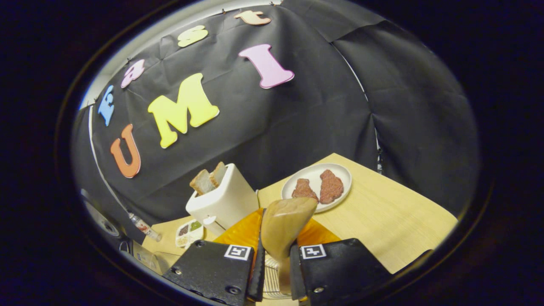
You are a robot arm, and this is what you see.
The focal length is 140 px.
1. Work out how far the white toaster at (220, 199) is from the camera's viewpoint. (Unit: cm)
Around 23.7cm.
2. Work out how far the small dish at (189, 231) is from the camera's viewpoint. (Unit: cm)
Around 35.8cm.
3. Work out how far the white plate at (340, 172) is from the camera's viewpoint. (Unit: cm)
Around 35.2cm.
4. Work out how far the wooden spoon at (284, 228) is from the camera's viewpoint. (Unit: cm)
Around 7.4cm.
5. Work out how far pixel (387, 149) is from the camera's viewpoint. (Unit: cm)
Around 58.5cm.
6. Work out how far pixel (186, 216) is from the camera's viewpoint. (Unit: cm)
Around 58.4cm.
